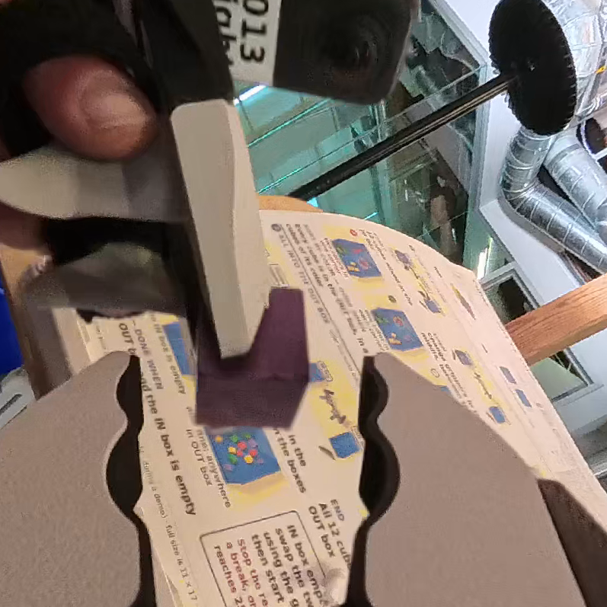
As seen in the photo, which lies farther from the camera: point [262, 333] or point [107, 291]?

Point [107, 291]

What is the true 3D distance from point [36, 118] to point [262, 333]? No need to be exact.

7 centimetres

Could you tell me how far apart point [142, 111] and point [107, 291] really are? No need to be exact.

5 centimetres

